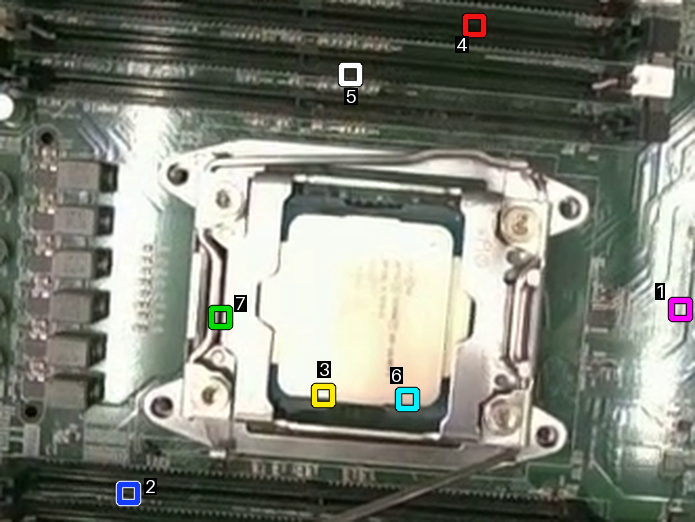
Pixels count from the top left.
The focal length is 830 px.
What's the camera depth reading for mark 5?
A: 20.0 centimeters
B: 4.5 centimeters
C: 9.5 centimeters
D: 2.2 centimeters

A

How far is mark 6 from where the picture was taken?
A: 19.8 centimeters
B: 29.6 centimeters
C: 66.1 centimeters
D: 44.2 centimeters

A

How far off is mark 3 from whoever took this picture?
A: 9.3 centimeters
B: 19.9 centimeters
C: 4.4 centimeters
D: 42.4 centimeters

B

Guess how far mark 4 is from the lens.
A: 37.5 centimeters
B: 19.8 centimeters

B

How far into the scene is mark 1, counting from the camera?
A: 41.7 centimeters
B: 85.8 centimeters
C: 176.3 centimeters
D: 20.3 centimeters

D

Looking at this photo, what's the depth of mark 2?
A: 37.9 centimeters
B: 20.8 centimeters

B

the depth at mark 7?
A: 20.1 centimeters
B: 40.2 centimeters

A

